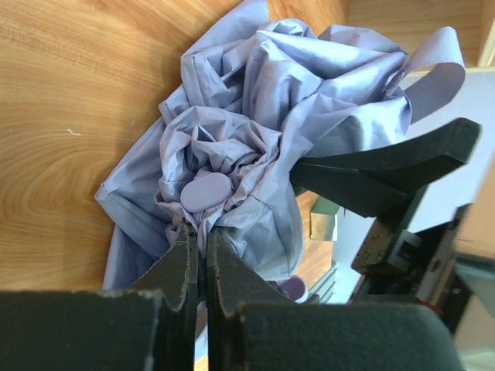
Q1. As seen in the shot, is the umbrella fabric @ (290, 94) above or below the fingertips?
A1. above

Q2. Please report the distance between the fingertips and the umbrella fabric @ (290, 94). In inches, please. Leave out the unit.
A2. 3.6

